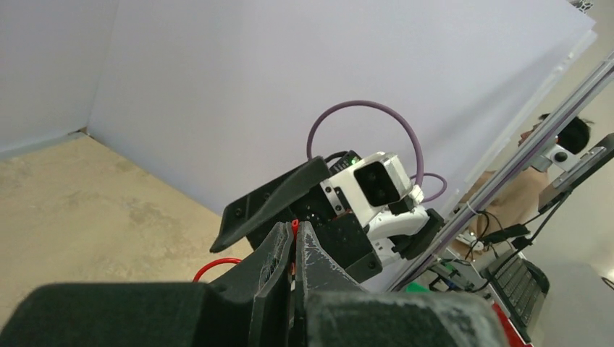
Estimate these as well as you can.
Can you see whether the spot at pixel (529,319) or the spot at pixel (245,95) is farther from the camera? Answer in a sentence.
Ranking the spot at pixel (529,319) and the spot at pixel (245,95) by depth, the farther comes out as the spot at pixel (245,95).
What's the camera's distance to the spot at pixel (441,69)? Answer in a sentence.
The distance between the camera and the spot at pixel (441,69) comes out to 28.2 inches.
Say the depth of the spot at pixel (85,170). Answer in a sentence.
The spot at pixel (85,170) sits 31.0 inches from the camera.
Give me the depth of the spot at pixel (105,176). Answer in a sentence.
From the lens, the spot at pixel (105,176) is about 31.7 inches away.
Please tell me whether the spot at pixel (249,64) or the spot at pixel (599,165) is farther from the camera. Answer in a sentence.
Given the spot at pixel (249,64) and the spot at pixel (599,165), the farther one from the lens is the spot at pixel (249,64).
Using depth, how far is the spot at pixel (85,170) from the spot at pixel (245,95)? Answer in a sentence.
Between the spot at pixel (85,170) and the spot at pixel (245,95), the distance is 17.8 inches.
